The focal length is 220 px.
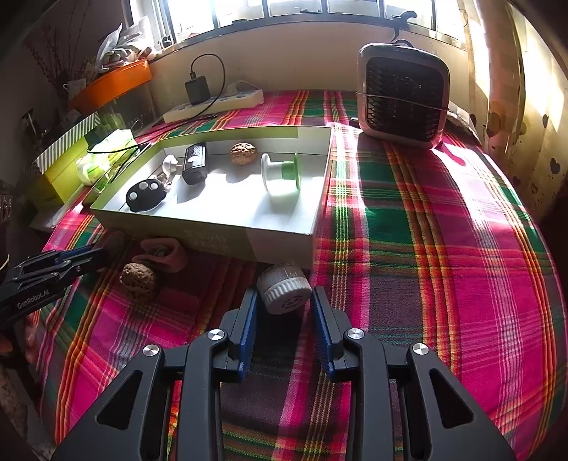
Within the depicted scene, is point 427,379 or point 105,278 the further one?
point 105,278

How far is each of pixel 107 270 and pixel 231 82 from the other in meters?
0.545

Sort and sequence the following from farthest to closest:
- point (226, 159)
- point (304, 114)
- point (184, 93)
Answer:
1. point (184, 93)
2. point (304, 114)
3. point (226, 159)

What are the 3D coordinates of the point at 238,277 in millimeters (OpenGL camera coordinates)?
(-30, -27, -145)

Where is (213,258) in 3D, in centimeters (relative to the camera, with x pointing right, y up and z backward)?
(-5.2, -1.5, -15.8)

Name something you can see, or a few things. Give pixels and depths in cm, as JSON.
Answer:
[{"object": "small fan", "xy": [403, 96], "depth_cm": 18.4}, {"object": "white ribbed cap", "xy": [284, 289], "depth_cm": 10.6}]

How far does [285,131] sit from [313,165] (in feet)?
0.160

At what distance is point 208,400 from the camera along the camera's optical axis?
0.046 metres

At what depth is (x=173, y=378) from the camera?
0.063 metres

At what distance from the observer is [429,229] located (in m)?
0.150

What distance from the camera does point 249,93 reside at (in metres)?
0.397

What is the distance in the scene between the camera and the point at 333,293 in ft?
0.427

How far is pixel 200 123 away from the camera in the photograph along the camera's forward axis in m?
0.376

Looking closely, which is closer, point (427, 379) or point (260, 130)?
point (427, 379)

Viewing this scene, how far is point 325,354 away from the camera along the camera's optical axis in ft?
0.248

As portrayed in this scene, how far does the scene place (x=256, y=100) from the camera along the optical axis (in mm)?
399

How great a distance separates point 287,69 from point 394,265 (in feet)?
1.748

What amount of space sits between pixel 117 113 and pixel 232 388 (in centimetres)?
65.7
